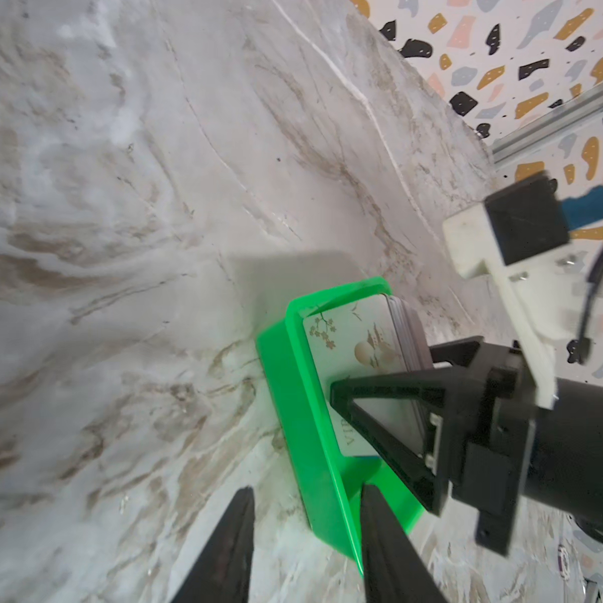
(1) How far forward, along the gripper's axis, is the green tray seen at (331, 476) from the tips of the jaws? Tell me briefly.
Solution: 53 millimetres in the pointing direction.
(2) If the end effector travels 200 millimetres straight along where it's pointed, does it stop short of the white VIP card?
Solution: no
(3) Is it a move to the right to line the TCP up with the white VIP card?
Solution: yes
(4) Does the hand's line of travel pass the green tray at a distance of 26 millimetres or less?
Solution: no
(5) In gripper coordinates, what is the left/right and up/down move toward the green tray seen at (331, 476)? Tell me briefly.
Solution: It's 13 millimetres to the right and 49 millimetres down.
